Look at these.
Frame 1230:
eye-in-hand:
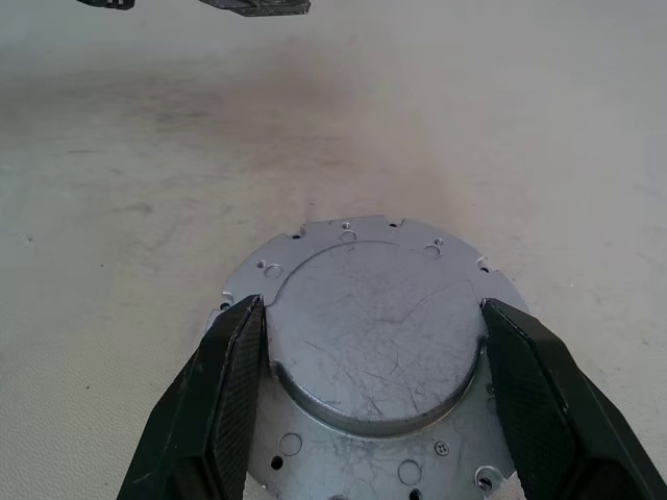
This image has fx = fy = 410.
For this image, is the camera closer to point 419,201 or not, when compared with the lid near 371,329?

no

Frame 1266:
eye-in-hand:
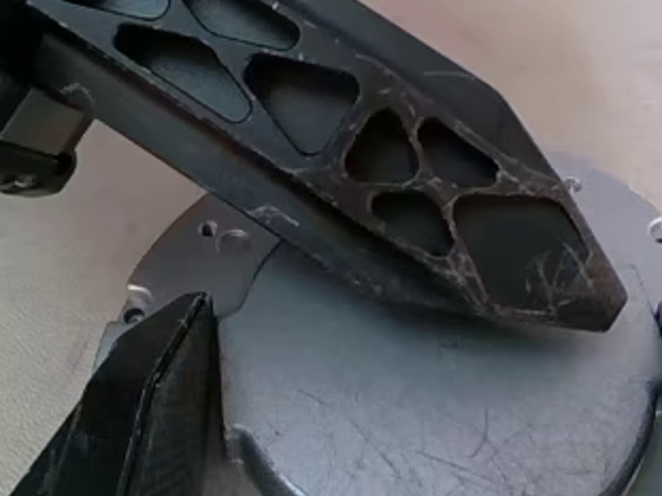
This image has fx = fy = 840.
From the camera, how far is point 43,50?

8.8 cm

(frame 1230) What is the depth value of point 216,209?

17.6 cm

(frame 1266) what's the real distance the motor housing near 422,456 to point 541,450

1.3 cm

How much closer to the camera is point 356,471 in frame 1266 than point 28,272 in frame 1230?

5.9 cm

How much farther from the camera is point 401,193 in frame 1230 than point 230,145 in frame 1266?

9.7 cm

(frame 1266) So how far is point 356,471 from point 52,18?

5.8 cm

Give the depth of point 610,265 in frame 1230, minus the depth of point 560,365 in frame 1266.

6.3 cm

